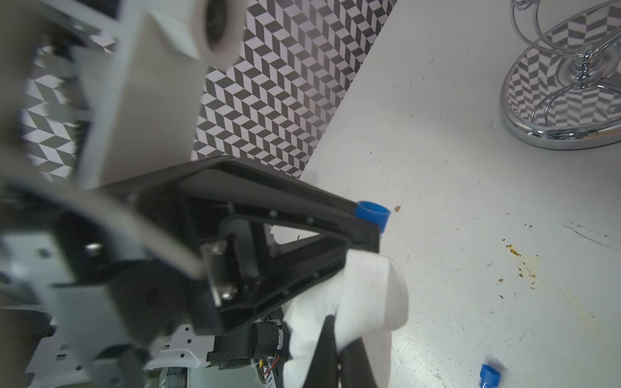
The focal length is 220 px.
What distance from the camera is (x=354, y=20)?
0.527 meters

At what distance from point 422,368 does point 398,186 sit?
0.769ft

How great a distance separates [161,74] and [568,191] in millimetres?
334

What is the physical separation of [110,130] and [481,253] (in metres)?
0.319

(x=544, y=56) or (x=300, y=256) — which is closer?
(x=300, y=256)

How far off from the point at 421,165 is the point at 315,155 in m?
0.293

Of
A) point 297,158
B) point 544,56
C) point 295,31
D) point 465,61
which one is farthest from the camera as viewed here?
point 297,158

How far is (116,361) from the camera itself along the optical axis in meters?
0.072

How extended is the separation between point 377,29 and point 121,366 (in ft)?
2.311

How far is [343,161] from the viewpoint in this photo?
483mm

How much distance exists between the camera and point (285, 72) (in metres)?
0.521

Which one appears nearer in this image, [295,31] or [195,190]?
[195,190]

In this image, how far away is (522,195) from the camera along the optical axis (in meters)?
0.242

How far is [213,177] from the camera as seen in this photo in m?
0.087

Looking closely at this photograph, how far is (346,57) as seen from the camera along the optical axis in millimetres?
561

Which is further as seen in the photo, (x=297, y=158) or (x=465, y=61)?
(x=297, y=158)

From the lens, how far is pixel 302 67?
20.83 inches

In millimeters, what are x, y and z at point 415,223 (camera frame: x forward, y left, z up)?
(322, -131, -29)

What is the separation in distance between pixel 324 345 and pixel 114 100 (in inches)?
3.84

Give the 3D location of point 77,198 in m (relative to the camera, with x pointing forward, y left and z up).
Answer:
(0.062, 0.072, 0.001)

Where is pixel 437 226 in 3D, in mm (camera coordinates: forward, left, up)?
(298, -151, -30)

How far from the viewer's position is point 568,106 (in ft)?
0.741

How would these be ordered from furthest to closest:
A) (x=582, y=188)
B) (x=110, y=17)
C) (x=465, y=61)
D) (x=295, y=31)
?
(x=295, y=31)
(x=465, y=61)
(x=582, y=188)
(x=110, y=17)
